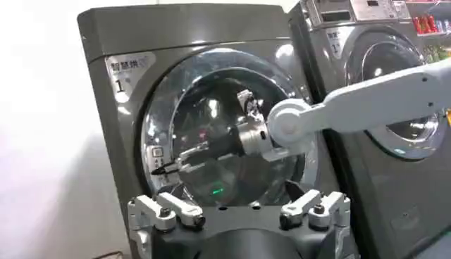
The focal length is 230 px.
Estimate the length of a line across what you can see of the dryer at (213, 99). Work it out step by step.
Actual size ≈ 66.0 cm
Endpoints: (102, 126), (303, 79)
Size in pixels = √((303 - 102)² + (126 - 79)²) = 206 px
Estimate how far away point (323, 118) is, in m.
0.396
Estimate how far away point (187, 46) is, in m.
0.672
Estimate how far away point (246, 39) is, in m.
0.760
